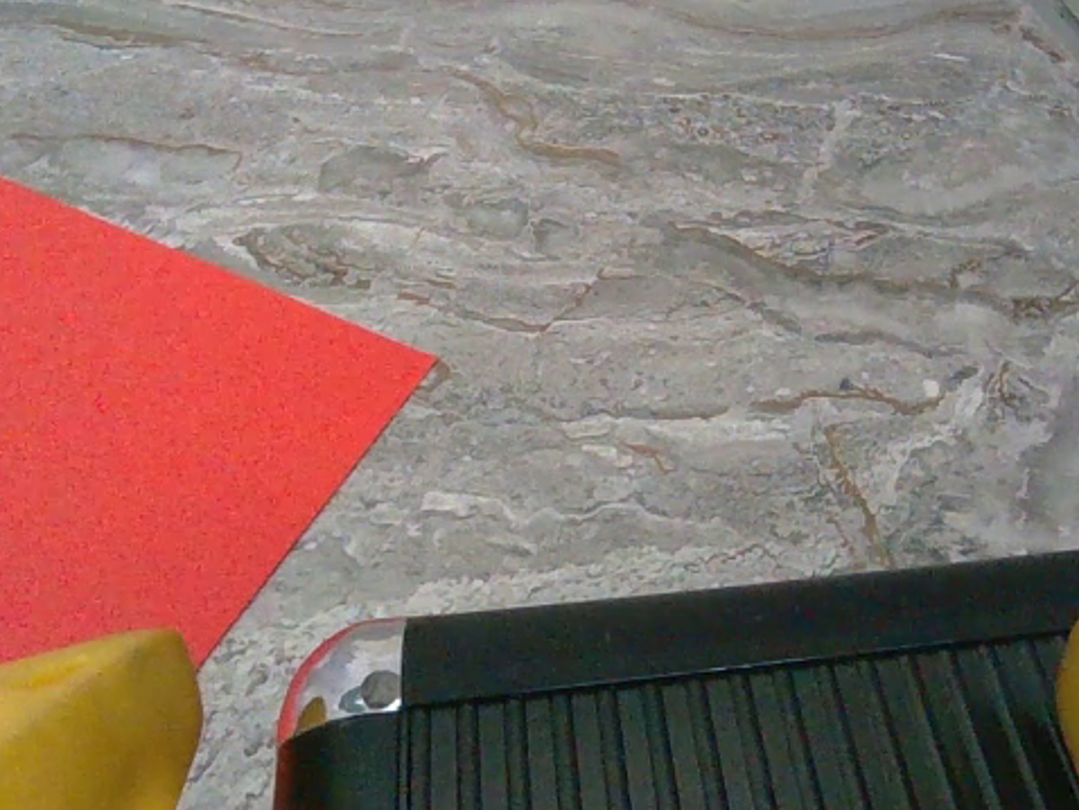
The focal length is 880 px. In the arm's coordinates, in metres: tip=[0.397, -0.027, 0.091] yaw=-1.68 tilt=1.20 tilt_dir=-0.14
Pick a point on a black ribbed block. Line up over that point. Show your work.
Black ribbed block: at (800, 766)
Spot straight below the gripper: (628, 693)
Offset right in the image ≈ 0.019 m
Offset up in the image ≈ -0.007 m
Image right, in the arm's axes = (cos(yaw), sin(yaw)) = (cos(-1.68), sin(-1.68)) = (-0.109, -0.994)
Image up, in the arm's axes = (-sin(yaw), cos(yaw)) = (0.994, -0.109)
Move = offset right × image right + offset up × image up = 0.019 × (-0.109, -0.994) + (-0.007) × (0.994, -0.109) = (-0.009, -0.018) m
New position = tip + move = (0.397, -0.027) + (-0.009, -0.018) = (0.388, -0.045) m
Distance to move = √((-0.009)² + (-0.018)²) = 0.02012 m
Lined up before moving (within 0.02 m)? 0.02012 ≥ 0.02, so no
